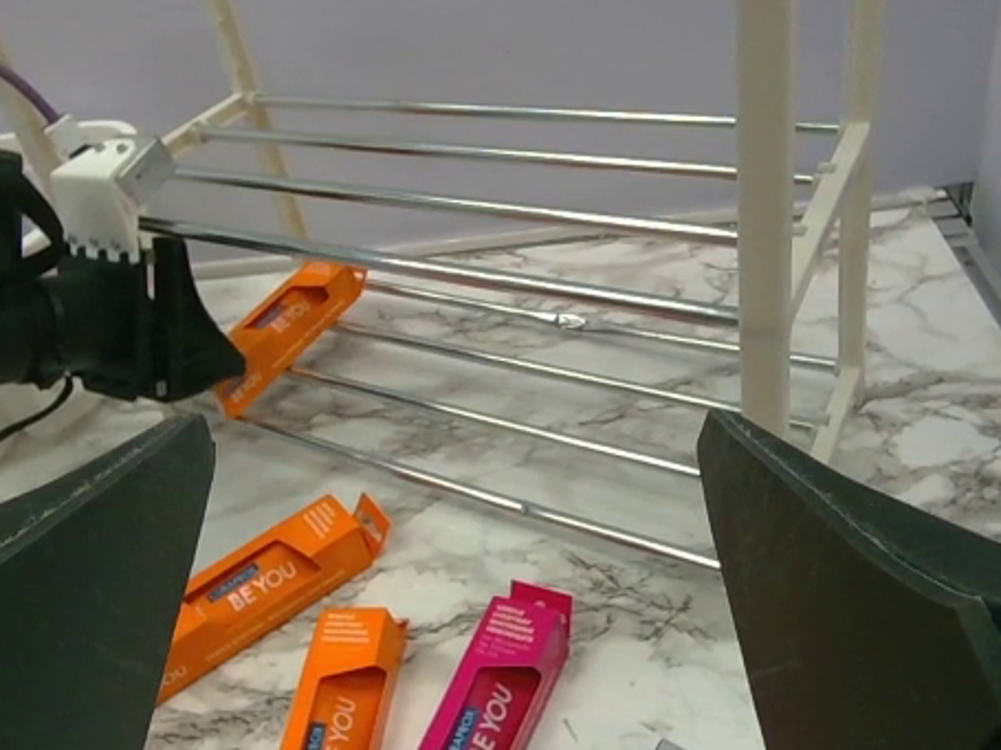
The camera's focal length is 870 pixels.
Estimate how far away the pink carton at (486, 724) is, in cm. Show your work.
Actual size ~ 4.3 cm
Edge pixels: (443, 704), (526, 744)
Size in the image = sqrt((526 - 443)**2 + (744 - 704)**2) = 92 px
Distance from the camera = focal length * actual size / size in the image = 870 * 4.3 / 92 = 40.7 cm
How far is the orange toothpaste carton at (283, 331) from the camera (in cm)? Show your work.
Actual size ~ 4.6 cm
Edge pixels: (259, 307), (302, 351)
Size in the image = sqrt((302 - 259)**2 + (351 - 307)**2) = 62 px
Distance from the camera = focal length * actual size / size in the image = 870 * 4.6 / 62 = 64.5 cm
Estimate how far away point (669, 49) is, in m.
0.71
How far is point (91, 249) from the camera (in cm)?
48.6
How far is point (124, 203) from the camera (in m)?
0.48
